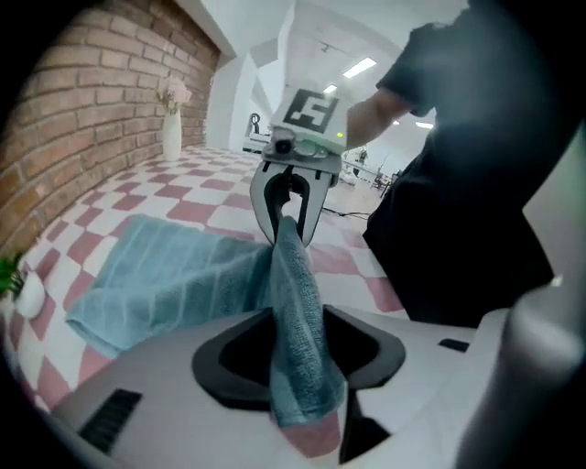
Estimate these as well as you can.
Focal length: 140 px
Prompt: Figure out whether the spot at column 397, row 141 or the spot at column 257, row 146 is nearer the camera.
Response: The spot at column 257, row 146

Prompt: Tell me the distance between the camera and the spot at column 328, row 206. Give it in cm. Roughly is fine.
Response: Approx. 40 cm

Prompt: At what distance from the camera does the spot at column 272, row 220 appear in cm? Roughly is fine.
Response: Approx. 16 cm

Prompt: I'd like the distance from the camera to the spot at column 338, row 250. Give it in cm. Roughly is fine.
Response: Approx. 25 cm

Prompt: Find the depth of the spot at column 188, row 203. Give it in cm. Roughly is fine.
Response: Approx. 24 cm

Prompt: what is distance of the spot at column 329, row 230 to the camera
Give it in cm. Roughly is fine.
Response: Approx. 30 cm

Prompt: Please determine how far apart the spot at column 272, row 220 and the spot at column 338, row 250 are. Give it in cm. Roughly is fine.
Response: Approx. 15 cm

